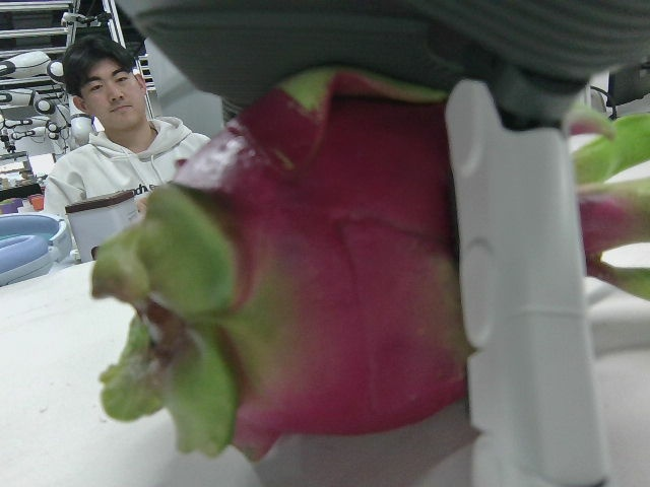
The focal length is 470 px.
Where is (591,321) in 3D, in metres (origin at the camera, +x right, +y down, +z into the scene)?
(0.099, 0.030, 0.175)

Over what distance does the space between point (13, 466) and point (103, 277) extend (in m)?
0.119

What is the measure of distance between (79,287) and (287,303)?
1.138 feet

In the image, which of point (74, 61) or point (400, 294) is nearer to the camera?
point (400, 294)

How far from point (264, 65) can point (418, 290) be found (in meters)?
0.051

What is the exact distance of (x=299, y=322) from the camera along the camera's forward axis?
0.085 m

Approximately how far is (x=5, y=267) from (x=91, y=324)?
0.222 m

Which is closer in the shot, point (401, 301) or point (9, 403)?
point (401, 301)

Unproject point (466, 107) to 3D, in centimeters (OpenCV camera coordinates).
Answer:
(2.3, -2.2, 7.8)

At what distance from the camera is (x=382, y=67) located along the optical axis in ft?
0.275

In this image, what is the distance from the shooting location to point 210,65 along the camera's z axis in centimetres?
8.9

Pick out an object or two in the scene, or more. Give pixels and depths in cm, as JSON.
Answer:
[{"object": "fruit", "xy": [335, 275], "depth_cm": 8.3}]

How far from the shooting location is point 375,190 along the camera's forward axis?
86 millimetres

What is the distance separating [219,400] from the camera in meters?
0.086

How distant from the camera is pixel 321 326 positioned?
85mm

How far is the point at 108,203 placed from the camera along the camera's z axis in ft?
1.811

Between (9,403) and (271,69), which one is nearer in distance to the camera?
(271,69)

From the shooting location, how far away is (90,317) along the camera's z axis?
0.297 meters
